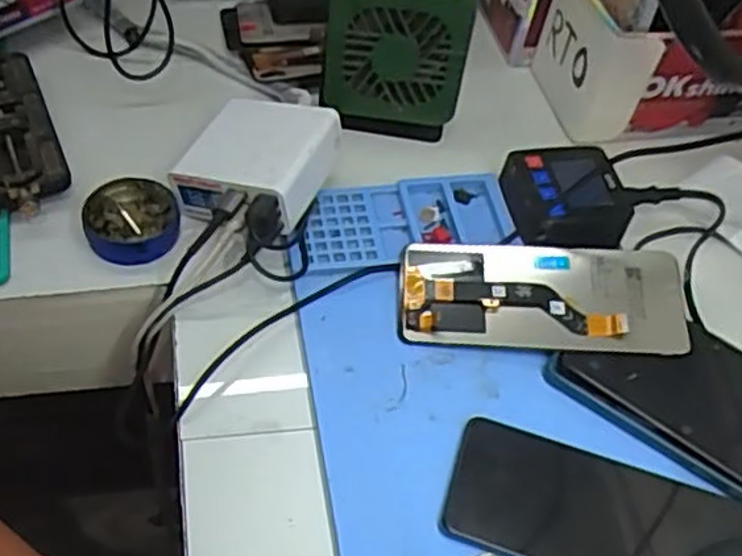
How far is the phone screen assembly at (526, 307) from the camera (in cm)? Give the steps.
Endpoints: (397, 292), (684, 303)
Physical size ~ 17.4 cm
Size in the image = sqrt((684 - 397)**2 + (303 - 292)**2) = 287 px
Focal length ~ 790 px
Depth = focal length * physical size / size in the image = 790 * 17.4 / 287 = 47.9 cm
